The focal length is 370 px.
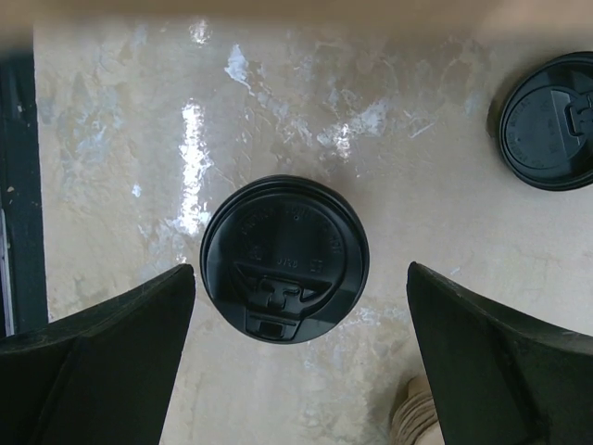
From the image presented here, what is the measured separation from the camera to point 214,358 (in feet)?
1.00

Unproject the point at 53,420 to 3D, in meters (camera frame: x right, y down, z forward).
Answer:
(-0.046, 0.035, 0.066)

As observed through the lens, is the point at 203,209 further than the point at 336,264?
Yes

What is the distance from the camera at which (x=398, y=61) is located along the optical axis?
25.6 centimetres

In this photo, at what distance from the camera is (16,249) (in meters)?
0.28

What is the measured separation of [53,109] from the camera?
25.8 cm

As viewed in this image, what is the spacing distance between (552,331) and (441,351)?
0.121 feet

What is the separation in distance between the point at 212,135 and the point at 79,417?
0.22 metres

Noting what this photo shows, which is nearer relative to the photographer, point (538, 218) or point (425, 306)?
point (425, 306)

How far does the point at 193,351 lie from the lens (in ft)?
0.99

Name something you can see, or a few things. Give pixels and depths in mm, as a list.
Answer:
- upright coffee (284,258): 183 mm

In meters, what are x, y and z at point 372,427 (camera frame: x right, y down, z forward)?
(0.062, 0.178, 0.323)

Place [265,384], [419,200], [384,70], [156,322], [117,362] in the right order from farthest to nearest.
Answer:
[265,384], [419,200], [384,70], [156,322], [117,362]

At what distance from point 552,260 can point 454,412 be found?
248 millimetres

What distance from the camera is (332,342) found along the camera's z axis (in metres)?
0.30

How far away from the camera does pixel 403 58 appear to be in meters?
0.26

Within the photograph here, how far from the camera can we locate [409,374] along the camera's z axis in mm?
312

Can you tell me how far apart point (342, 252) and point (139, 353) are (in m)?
0.11
